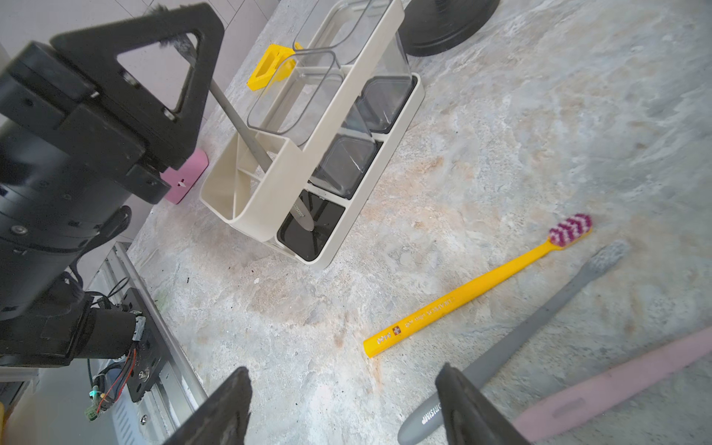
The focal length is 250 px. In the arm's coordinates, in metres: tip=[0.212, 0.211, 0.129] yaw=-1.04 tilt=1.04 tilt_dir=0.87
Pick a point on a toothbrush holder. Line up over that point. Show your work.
Toothbrush holder: at (292, 165)
Where the gripper would land: (424, 378)
Offset right in the image: about -0.054 m
Offset up in the image: about 0.131 m
Image right, in the arm's axes = (cos(yaw), sin(yaw)) = (cos(-1.04), sin(-1.04)) = (0.506, -0.862)
Image up, in the arm's axes = (-sin(yaw), cos(yaw)) = (0.862, 0.506)
Move = offset right * image right + offset up * image up = -0.054 * (0.506, -0.862) + 0.131 * (0.862, 0.506) = (0.086, 0.113) m
New position = tip + move = (0.212, 0.211) + (0.086, 0.113) = (0.298, 0.324) m
Distance to move = sqrt(0.086^2 + 0.113^2) = 0.142 m
Lined up to begin with (within 0.02 m)? 0.142 >= 0.02, so no
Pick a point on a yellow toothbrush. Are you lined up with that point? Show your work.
Yellow toothbrush: at (462, 300)
Where the gripper would land: (424, 378)
Offset right in the image: about 0.037 m
Offset up in the image: about 0.049 m
Image right, in the arm's axes = (cos(yaw), sin(yaw)) = (cos(-1.04), sin(-1.04)) = (0.506, -0.862)
Image up, in the arm's axes = (-sin(yaw), cos(yaw)) = (0.862, 0.506)
Move = offset right * image right + offset up * image up = 0.037 * (0.506, -0.862) + 0.049 * (0.862, 0.506) = (0.061, -0.007) m
New position = tip + move = (0.212, 0.211) + (0.061, -0.007) = (0.273, 0.204) m
Distance to move = sqrt(0.061^2 + (-0.007)^2) = 0.061 m
Lined up (within 0.02 m)? 0.061 >= 0.02, so no
